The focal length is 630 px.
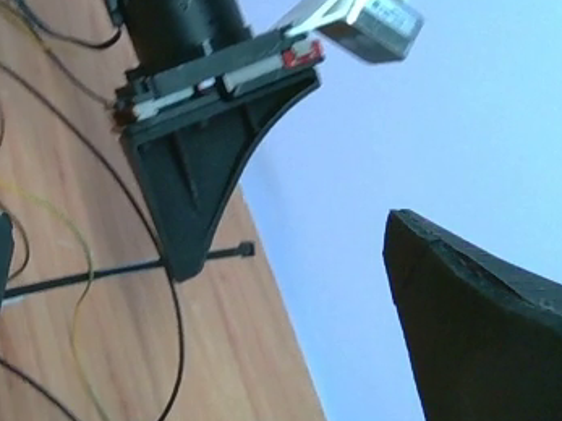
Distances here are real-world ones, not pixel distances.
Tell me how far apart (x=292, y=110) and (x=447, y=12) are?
0.172 meters

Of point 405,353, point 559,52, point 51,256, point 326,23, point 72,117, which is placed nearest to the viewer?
point 326,23

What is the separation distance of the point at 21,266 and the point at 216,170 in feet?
0.412

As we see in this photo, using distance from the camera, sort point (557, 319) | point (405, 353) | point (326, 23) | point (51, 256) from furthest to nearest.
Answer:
point (405, 353) → point (51, 256) → point (326, 23) → point (557, 319)

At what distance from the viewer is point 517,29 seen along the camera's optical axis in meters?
0.558

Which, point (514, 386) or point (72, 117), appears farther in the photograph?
point (72, 117)

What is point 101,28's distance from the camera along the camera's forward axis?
515 millimetres

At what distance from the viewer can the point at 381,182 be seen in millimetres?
600

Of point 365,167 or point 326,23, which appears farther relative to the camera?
point 365,167

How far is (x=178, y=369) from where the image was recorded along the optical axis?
1.400ft

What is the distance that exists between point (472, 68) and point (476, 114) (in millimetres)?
41

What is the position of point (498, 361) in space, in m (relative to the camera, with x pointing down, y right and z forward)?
(0.022, 0.032, 0.102)

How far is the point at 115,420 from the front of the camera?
35.7 cm

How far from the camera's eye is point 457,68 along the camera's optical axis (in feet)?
1.892

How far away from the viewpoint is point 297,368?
0.580 m

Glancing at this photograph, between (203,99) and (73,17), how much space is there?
26.5 centimetres

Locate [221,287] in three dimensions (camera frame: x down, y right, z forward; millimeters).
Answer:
(62, -50, 520)

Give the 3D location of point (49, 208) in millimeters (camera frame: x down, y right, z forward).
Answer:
(-1, -141, 373)

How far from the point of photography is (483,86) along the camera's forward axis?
1.861 feet

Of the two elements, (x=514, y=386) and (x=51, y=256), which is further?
(x=51, y=256)

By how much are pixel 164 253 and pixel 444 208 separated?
334mm

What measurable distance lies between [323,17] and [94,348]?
0.737 feet

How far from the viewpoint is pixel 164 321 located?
0.434 meters
